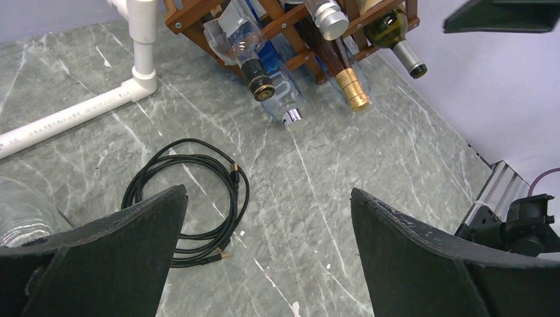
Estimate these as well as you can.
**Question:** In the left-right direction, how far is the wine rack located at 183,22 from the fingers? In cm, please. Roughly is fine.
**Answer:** 12 cm left

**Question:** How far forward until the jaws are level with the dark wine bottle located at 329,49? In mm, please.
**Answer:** 332 mm

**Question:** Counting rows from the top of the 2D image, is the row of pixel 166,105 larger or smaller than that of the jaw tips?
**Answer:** smaller

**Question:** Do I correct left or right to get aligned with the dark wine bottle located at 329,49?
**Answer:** right

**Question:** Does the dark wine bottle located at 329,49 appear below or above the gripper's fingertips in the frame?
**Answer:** above

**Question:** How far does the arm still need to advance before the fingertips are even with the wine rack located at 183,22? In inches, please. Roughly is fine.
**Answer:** 11 in

